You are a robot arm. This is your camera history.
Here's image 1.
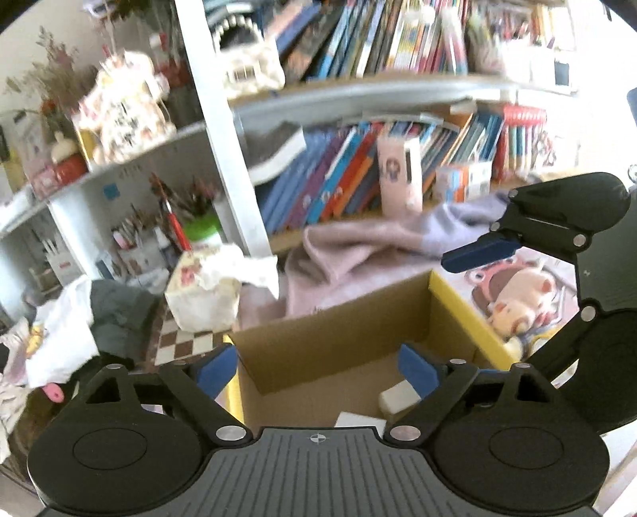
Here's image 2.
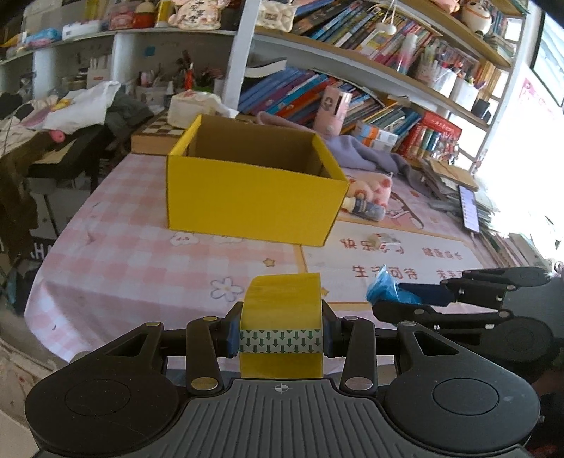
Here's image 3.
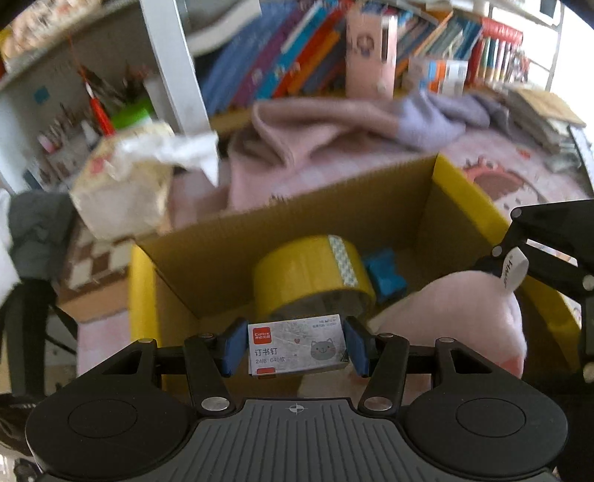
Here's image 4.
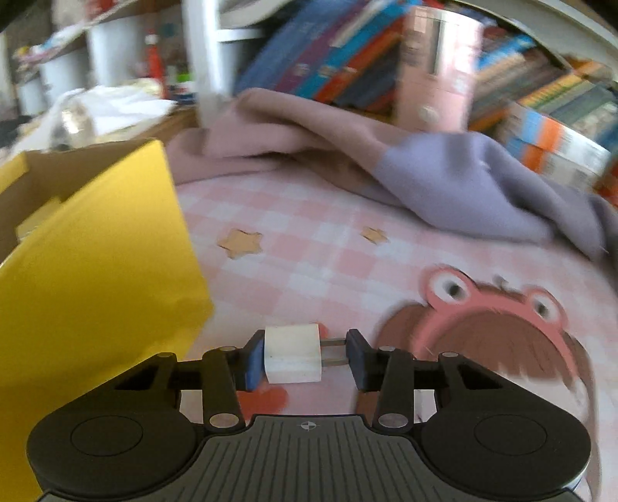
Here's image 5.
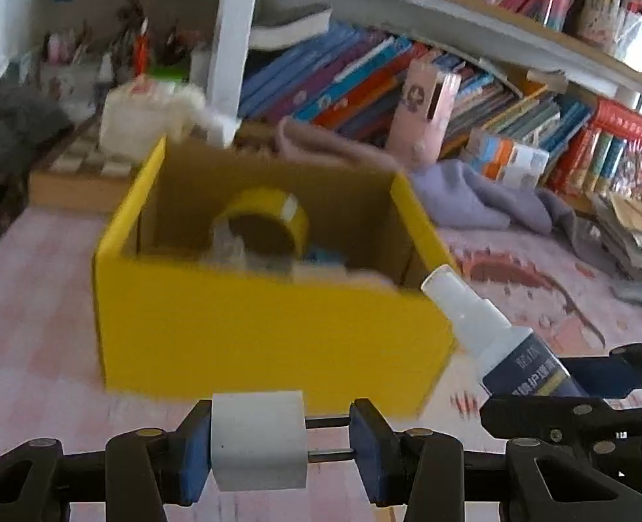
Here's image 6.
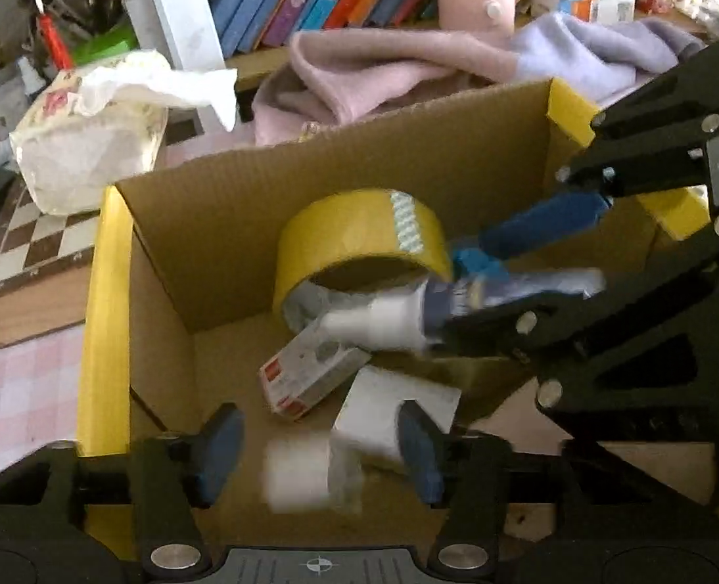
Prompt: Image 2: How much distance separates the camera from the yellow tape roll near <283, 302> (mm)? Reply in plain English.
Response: Looks like 124 mm.

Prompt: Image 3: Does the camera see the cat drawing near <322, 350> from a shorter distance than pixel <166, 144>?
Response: Yep

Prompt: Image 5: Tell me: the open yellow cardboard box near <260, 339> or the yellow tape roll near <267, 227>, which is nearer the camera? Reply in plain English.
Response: The nearer one is the open yellow cardboard box.

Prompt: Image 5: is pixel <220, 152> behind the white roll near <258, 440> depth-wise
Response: Yep

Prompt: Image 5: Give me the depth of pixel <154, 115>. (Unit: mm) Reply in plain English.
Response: About 498 mm.

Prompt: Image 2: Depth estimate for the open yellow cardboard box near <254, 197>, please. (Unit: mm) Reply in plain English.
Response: Depth: 334 mm.

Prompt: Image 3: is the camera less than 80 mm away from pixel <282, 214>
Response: Nope

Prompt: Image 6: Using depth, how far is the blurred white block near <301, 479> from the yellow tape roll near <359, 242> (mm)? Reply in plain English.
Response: Around 115 mm, point to point.

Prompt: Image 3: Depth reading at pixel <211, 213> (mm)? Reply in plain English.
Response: About 321 mm.

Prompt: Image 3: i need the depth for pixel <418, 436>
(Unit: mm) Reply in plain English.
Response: Pixel <418, 436> sits about 46 mm away.

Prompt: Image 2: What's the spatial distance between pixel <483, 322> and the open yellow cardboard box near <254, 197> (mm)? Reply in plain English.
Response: Just about 287 mm.

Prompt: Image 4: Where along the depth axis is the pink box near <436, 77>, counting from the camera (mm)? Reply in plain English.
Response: Close to 226 mm.

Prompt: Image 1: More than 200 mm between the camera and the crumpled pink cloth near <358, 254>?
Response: Yep

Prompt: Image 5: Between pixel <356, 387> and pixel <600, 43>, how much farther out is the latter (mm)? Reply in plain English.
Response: Depth difference is 327 mm.

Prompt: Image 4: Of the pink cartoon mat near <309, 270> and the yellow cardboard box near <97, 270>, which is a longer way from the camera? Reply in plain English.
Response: The more distant is the pink cartoon mat.

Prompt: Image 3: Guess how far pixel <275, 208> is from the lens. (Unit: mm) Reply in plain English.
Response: Its depth is about 176 mm.

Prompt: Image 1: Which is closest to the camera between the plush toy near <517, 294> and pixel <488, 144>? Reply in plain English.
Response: the plush toy near <517, 294>

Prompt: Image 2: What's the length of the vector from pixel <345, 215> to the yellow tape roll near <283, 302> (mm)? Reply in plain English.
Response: It's about 410 mm.

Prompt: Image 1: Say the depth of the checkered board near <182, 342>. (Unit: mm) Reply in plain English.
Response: Somewhere near 384 mm.

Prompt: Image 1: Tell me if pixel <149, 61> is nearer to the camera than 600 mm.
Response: Yep

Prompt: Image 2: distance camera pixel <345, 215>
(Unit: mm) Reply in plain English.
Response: About 506 mm from the camera.

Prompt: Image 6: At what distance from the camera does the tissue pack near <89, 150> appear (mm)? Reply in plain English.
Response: The camera is 263 mm from the tissue pack near <89, 150>.

